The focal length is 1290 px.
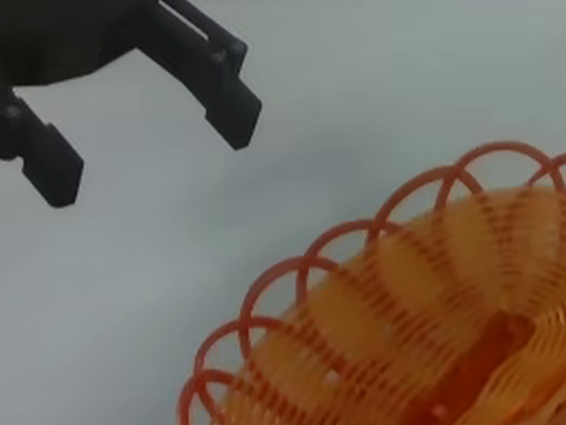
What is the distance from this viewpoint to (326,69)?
0.76m

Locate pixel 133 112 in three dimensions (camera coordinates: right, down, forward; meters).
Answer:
(-0.090, -0.061, 0.807)

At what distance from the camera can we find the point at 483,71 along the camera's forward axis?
68.4 cm

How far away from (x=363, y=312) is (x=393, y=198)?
0.311ft

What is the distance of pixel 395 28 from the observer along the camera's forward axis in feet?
2.52

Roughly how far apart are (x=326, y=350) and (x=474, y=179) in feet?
0.47

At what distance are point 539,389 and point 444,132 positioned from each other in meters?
0.25

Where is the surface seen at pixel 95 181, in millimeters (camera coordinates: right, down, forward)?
(-105, -17, 750)

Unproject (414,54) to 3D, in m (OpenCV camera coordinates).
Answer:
(0.074, -0.089, 0.730)

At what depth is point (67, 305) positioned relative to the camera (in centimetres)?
64.9

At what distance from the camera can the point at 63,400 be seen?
584 mm

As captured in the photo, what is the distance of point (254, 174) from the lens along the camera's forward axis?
27.04 inches

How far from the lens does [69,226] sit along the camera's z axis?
716 millimetres

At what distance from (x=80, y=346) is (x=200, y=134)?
0.587 feet

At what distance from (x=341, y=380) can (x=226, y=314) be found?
0.12 metres

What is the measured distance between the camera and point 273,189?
0.67m

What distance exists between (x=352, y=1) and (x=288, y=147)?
0.17 meters

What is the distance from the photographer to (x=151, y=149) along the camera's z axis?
759 mm
